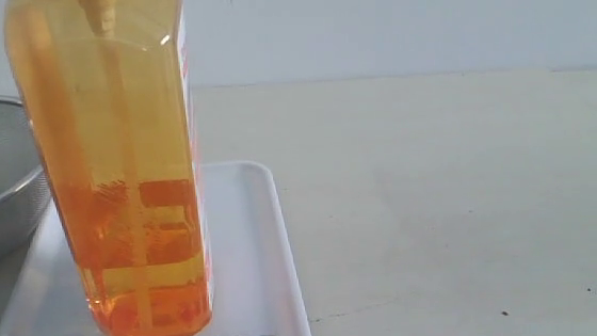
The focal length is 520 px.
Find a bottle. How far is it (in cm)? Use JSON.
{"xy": [100, 64], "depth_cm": 23.1}
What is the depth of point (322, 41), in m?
0.64
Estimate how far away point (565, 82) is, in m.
0.63
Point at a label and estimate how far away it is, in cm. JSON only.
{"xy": [181, 27], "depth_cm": 25.8}
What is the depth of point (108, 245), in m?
0.29
